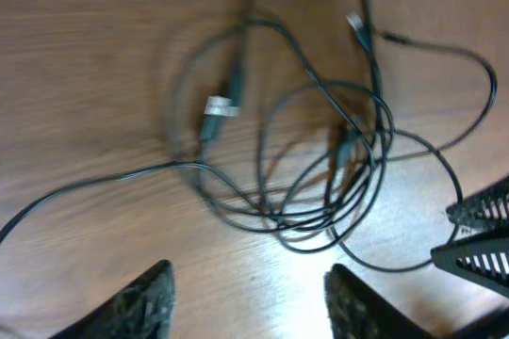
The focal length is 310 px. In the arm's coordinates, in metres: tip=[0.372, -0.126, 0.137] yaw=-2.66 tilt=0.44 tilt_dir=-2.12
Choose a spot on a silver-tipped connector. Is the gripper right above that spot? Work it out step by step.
Silver-tipped connector: at (355, 23)
Spot straight below the gripper: (182, 173)
Offset right in the image ≈ 0.143 m
Offset up in the image ≈ 0.115 m
Image right, in the arm's axes = (cos(yaw), sin(yaw)) = (cos(-2.66), sin(-2.66)) = (-0.886, -0.463)
Image up, in the arm's axes = (-sin(yaw), cos(yaw)) = (0.463, -0.886)
Move = offset right × image right + offset up × image up = 0.143 × (-0.886, -0.463) + 0.115 × (0.463, -0.886) = (-0.073, -0.168) m
Goal = tip + move = (0.372, -0.126) + (-0.073, -0.168) = (0.299, -0.294) m
Distance to move = √((-0.073)² + (-0.168)²) = 0.183 m
Lined up (within 0.02 m)? 0.183 ≥ 0.02, so no
